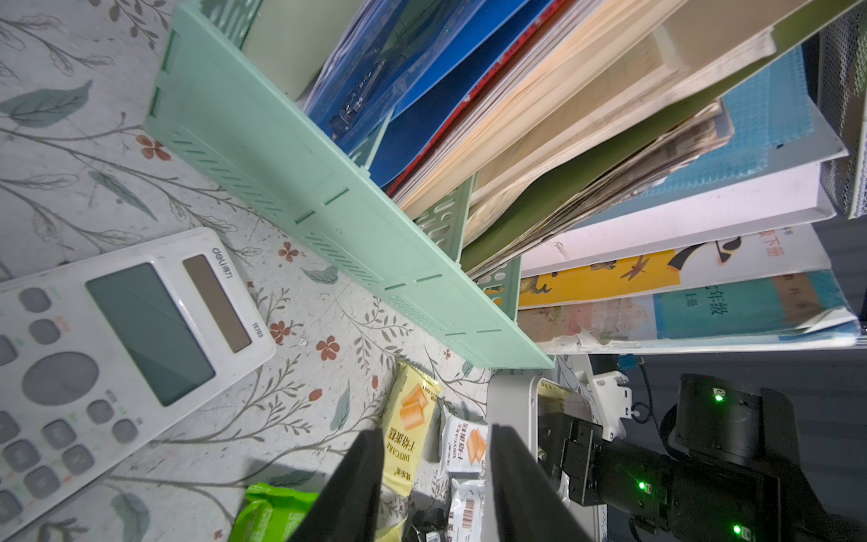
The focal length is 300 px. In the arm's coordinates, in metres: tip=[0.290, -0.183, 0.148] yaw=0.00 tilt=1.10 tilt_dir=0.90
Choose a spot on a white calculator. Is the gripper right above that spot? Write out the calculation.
White calculator: pixel (118, 356)
Where the gripper would land: (255, 411)
Gap right in the image ~ -0.064 m
Gap up in the image ~ 0.026 m
Image right, in the arm's axes = (cos(yaw), sin(yaw)) = (cos(0.00), sin(0.00)) = (1.000, 0.000)
Image up, in the arm's axes = (-sin(yaw), cos(yaw)) = (0.000, 1.000)
Move = gap right * image right + gap up * image up = -0.064 * (1.000, 0.000) + 0.026 * (0.000, 1.000) = (-0.064, 0.026) m
New position = tip + move = (0.290, -0.183) + (-0.064, 0.026) = (0.226, -0.157) m
Distance to move = sqrt((-0.064)**2 + 0.026**2) = 0.069 m
Lined up (within 0.02 m)? 0.069 >= 0.02, so no
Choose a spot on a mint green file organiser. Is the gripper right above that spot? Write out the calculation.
Mint green file organiser: pixel (304, 178)
Where the gripper would land: (255, 411)
Gap right in the image ~ -0.017 m, ignoring height (the point only appears right of the landing spot because of the viewpoint)
Gap up in the image ~ 0.111 m
Image right, in the arm's axes = (cos(yaw), sin(yaw)) = (cos(0.00), sin(0.00)) = (1.000, 0.000)
Image up, in the arm's axes = (-sin(yaw), cos(yaw)) = (0.000, 1.000)
Move = gap right * image right + gap up * image up = -0.017 * (1.000, 0.000) + 0.111 * (0.000, 1.000) = (-0.017, 0.111) m
New position = tip + move = (0.290, -0.183) + (-0.017, 0.111) = (0.273, -0.072) m
Distance to move = sqrt((-0.017)**2 + 0.111**2) = 0.112 m
Lined up (within 0.02 m)? 0.112 >= 0.02, so no
